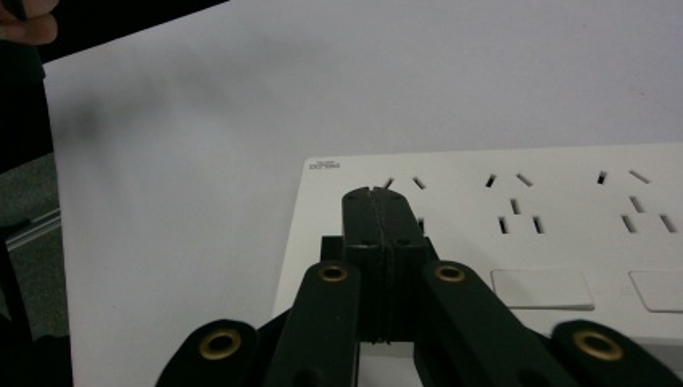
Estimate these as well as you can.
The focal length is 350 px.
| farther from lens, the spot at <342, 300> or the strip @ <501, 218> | the strip @ <501, 218> |
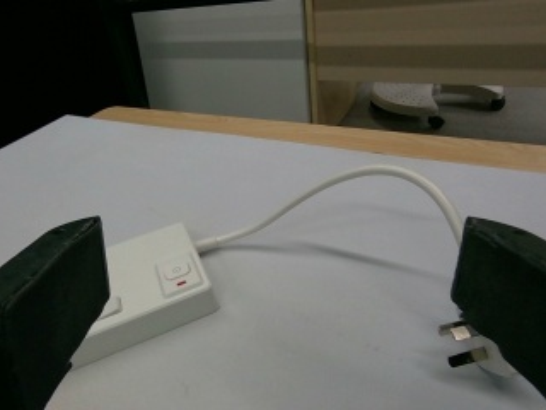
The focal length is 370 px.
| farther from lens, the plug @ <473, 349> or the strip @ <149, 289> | the strip |
